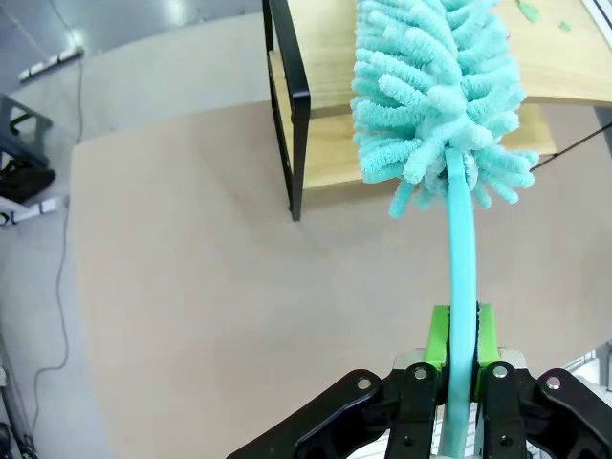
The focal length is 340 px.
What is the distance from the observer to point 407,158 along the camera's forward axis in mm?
142

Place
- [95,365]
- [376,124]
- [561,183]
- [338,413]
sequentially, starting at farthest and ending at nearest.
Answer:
1. [561,183]
2. [95,365]
3. [376,124]
4. [338,413]

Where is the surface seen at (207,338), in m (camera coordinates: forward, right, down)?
(0.488, -0.157, 0.136)

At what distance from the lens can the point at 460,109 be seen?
0.416 feet

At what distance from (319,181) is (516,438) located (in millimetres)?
361

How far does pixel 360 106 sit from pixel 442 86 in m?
0.038

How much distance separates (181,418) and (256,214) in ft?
1.120

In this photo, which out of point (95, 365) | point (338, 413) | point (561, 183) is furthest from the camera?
point (561, 183)

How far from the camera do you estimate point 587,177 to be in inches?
24.81

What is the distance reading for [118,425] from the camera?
414mm

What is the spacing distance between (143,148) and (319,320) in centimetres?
40.1

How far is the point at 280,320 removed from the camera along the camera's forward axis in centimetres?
52.8

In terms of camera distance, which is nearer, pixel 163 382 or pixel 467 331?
pixel 467 331

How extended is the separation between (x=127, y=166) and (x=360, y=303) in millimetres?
444

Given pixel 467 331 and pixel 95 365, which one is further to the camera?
pixel 95 365

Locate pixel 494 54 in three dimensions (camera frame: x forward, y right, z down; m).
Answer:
(0.135, 0.089, -0.095)

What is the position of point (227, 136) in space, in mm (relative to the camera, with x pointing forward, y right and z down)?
(545, -144, -186)

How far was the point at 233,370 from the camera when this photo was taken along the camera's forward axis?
49.1 centimetres

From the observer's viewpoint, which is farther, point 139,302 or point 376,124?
point 139,302

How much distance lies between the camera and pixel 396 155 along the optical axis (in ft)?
0.463

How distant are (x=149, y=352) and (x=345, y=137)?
408 millimetres

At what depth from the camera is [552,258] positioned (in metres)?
0.571

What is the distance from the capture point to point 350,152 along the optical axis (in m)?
0.416
